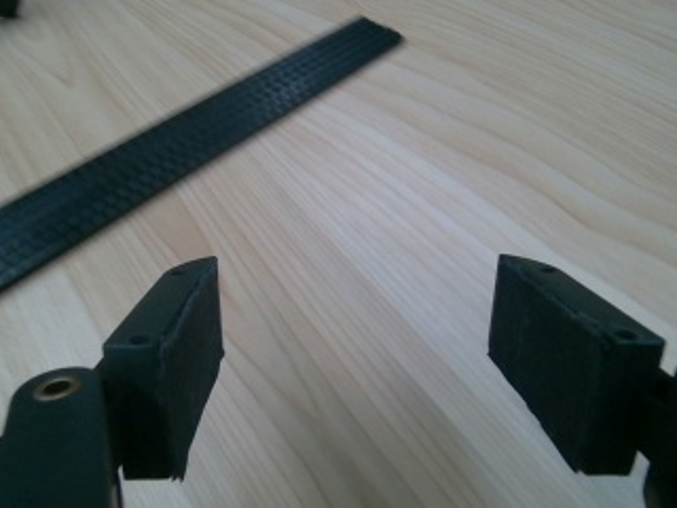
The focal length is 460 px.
Estimate how far from the lens the spot at pixel x=322, y=98 is. Roughly 0.195 m.
Determine whether the spot at pixel x=521, y=320 is located at a distance greater than 0.04 m from the camera. Yes or no? yes
Distance to the spot at pixel x=223, y=132 exceeds distance to the spot at pixel x=422, y=269 by how much? Estimated 0.034 m.
Determine whether the spot at pixel x=250, y=371 is positioned at a distance of less than 0.3 m from the camera. Yes or no? yes
I need to know which is nearer the camera, the spot at pixel x=282, y=49 or the spot at pixel x=665, y=487. The nearer one is the spot at pixel x=665, y=487.
